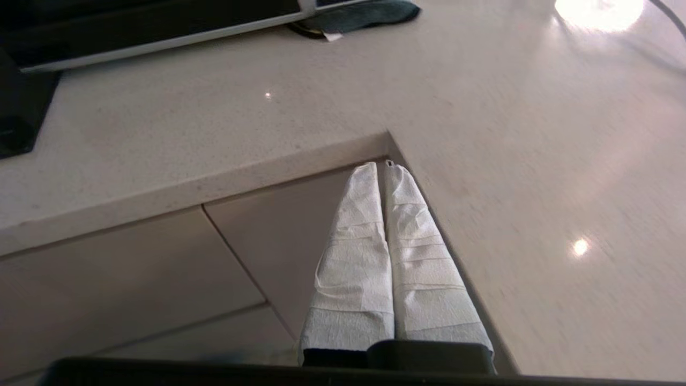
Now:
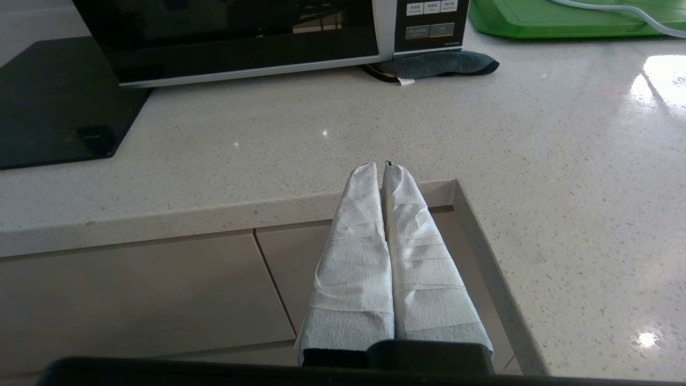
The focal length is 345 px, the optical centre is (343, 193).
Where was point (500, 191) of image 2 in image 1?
[428, 136]
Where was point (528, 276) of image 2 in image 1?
[455, 210]
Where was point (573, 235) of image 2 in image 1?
[492, 168]
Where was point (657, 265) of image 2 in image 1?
[559, 184]
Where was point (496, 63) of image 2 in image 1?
[418, 9]
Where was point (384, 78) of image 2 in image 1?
[311, 35]
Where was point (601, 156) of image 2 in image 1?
[515, 92]
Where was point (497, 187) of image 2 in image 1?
[425, 133]
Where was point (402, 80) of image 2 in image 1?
[328, 36]
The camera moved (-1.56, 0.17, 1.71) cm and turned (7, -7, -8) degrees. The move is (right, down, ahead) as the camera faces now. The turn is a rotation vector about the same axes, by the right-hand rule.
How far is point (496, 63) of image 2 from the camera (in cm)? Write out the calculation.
Match in image 1: (418, 9)
Lens distortion: small
With the camera's turn undone = (418, 9) rotated by (-7, 7, 8) degrees = (480, 69)
Disparity in x = 480 - 496 = -16 px
Pixels from centre = 480 - 343 = 137 px
Depth = (focal length · move right - pixels from centre · move ahead) / disparity = (345 · (-1.56) - 137 · 1.71) / (-16) = (-538.2 - 234.27) / (-16) = -772.47 / (-16) = 48.3 cm
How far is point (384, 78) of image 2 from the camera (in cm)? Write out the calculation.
Match in image 1: (311, 35)
Lens distortion: small
With the camera's turn undone = (311, 35) rotated by (-7, 7, 8) degrees = (372, 84)
Disparity in x = 372 - 384 = -12 px
Pixels from centre = 372 - 343 = 29 px
Depth = (focal length · move right - pixels from centre · move ahead) / disparity = (345 · (-1.56) - 29 · 1.71) / (-12) = (-538.2 - 49.59) / (-12) = -587.79 / (-12) = 49.0 cm
